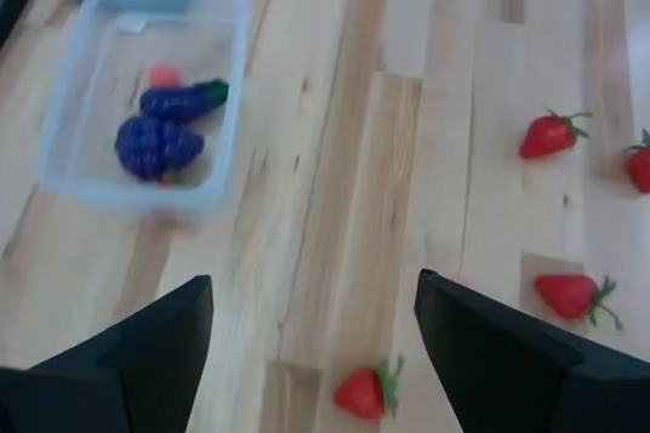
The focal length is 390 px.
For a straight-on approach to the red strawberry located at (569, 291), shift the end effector 188 millimeters right and 78 millimeters down.
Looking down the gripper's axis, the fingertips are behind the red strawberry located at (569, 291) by 135 millimeters.
